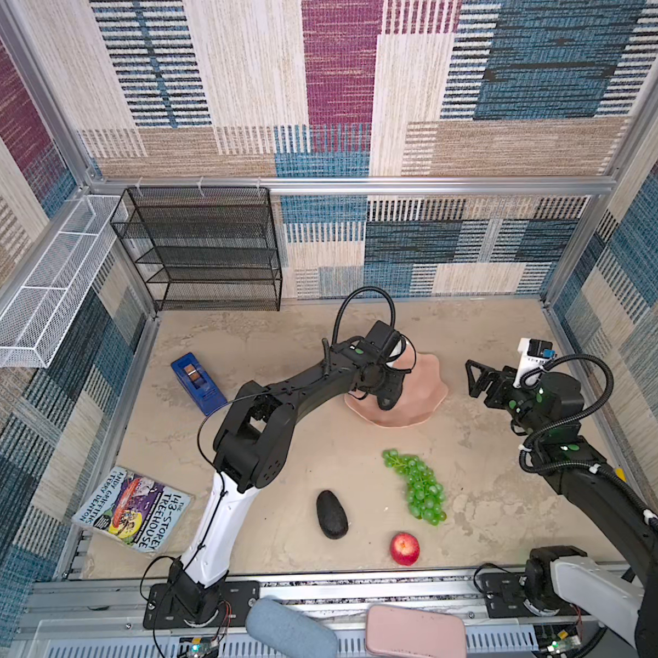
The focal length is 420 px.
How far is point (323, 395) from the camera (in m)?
0.66
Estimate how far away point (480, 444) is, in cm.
96.4
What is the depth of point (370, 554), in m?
0.81
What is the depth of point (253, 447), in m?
0.57
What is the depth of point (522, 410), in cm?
72.1
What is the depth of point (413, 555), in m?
0.76
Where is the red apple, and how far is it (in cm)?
(404, 547), 76.6 cm
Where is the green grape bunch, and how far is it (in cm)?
(426, 498), 83.1 cm
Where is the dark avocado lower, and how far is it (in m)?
(332, 518), 0.797 m
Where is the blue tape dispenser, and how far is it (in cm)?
(188, 370), 99.5 cm
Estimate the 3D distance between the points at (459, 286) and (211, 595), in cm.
100.3
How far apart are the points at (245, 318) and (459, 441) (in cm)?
66.8
